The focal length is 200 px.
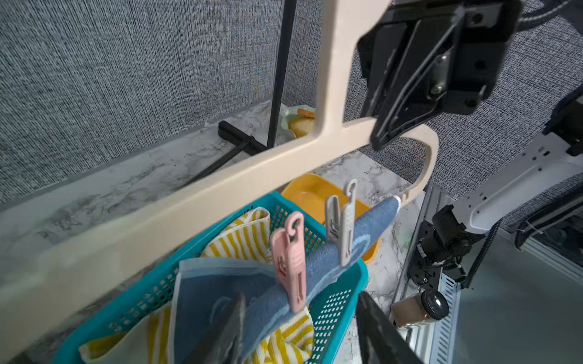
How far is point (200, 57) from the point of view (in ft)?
1.877

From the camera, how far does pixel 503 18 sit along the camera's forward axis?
11.9 cm

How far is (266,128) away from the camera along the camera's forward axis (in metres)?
0.718

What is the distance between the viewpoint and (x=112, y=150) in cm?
50.2

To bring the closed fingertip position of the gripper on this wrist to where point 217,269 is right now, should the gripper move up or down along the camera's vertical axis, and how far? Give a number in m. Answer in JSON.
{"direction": "down", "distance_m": 0.068}

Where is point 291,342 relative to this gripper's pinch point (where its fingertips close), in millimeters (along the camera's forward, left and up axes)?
(198, 10, -162)

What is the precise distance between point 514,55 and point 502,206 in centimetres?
39.7

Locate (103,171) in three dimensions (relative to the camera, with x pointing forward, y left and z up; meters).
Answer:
(0.463, 0.443, 0.031)

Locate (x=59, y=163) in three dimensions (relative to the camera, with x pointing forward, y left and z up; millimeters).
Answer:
(435, 512, 45)

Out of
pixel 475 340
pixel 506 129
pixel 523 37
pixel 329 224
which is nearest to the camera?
pixel 329 224

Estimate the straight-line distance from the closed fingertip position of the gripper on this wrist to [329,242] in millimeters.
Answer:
78

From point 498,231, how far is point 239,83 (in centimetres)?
98.6

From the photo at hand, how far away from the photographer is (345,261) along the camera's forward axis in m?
0.173

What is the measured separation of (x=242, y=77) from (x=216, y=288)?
2.181ft

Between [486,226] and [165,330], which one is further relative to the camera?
[486,226]

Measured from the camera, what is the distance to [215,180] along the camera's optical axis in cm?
7.3

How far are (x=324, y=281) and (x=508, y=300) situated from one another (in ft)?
2.106

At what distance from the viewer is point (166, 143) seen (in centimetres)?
56.0

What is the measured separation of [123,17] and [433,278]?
0.857 meters

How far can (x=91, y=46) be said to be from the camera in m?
0.393

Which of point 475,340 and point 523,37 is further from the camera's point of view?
point 523,37

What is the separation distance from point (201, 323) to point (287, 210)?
21.2 cm

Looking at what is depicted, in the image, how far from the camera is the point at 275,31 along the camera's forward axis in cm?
74.5

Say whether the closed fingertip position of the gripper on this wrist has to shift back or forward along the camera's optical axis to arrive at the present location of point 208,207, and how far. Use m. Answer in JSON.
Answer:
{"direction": "back", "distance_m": 0.022}

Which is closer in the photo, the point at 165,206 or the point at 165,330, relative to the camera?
the point at 165,206

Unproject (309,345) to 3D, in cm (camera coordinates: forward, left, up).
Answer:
(28.9, -1.7, -21.3)

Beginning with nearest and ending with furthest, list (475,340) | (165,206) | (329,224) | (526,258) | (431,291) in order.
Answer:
(165,206) < (329,224) < (431,291) < (475,340) < (526,258)
